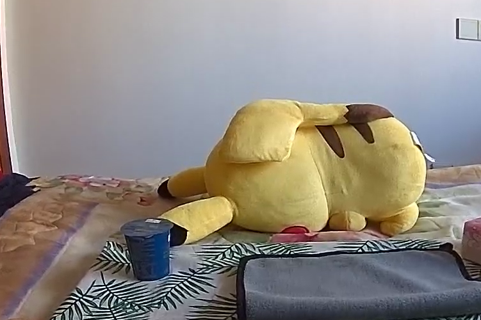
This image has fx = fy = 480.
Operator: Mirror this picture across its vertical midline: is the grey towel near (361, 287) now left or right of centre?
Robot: left
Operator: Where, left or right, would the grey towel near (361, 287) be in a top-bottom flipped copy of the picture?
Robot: right
